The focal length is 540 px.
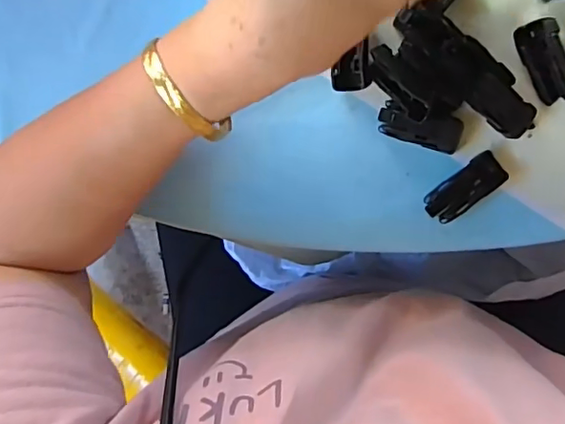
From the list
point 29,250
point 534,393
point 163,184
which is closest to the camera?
point 534,393

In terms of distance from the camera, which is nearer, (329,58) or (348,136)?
(329,58)

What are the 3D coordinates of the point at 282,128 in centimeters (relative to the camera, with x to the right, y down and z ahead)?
(0.1, -4.9, 32.4)

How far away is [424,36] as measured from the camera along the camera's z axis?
287 millimetres

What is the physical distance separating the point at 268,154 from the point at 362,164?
5.6 cm

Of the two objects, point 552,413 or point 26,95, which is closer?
point 552,413

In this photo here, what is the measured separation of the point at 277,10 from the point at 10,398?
0.641 feet

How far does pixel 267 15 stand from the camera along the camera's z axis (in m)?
0.213

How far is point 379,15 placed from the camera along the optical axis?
8.88 inches

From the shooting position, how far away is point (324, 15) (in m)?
0.218

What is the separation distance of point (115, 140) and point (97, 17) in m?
0.111

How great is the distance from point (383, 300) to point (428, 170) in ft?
0.308

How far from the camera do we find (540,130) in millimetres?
304

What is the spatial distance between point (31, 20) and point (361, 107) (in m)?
0.201

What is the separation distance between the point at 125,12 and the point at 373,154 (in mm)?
167

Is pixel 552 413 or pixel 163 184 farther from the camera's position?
pixel 163 184

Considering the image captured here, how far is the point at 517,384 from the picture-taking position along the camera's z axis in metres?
0.270

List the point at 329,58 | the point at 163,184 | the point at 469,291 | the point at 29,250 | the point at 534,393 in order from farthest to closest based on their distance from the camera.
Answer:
1. the point at 469,291
2. the point at 163,184
3. the point at 29,250
4. the point at 534,393
5. the point at 329,58

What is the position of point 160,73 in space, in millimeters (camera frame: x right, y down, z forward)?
(-53, -61, 247)

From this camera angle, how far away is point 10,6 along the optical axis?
1.110ft

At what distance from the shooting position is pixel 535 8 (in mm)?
293

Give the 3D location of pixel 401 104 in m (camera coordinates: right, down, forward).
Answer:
(0.066, -0.060, 0.300)

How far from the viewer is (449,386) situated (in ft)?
0.876
